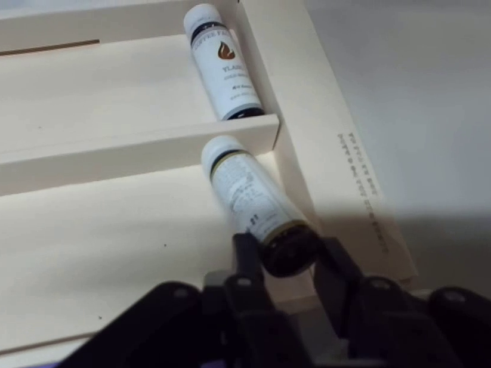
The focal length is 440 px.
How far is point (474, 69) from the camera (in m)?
0.276
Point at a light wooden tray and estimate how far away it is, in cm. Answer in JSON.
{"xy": [22, 206], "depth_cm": 21.4}
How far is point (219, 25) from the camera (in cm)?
23.9
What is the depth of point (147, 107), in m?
0.242
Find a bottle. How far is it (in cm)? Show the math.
Pixel: (221, 66)
Endpoints: (199, 72), (239, 56)
Size in the image = sqrt((239 - 199)^2 + (72 - 56)^2) = 43 px
Physical size: about 2.3 cm
Depth = focal length * physical size / size in the image = 440 * 2.3 / 43 = 23.5 cm
